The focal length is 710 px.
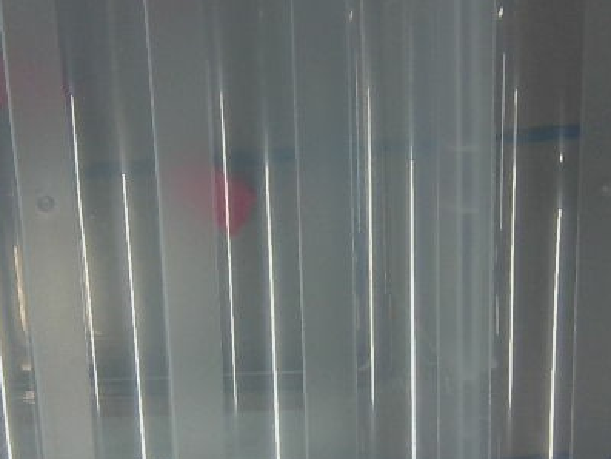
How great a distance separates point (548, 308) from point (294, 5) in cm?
27.3

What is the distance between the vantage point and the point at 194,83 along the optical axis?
47.1 centimetres

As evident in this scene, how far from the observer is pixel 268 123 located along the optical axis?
47.4 centimetres

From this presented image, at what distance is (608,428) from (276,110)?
333mm

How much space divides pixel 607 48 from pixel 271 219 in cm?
25.3

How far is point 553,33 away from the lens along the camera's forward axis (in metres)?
0.46

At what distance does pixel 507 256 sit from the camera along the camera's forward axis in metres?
0.49

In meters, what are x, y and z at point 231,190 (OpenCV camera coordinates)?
(-0.050, -0.027, 0.482)

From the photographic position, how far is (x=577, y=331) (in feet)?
1.65

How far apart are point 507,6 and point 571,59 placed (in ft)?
0.18

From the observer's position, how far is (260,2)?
18.12 inches

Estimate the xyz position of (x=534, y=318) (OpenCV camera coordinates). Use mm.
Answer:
(163, 63, 500)

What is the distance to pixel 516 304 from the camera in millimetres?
499

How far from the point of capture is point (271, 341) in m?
0.50

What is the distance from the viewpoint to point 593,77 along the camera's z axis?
46.8 centimetres

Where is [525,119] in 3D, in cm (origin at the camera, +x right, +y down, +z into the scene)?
(14.9, -7.5, 47.4)

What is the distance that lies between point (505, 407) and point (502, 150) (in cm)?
18.7
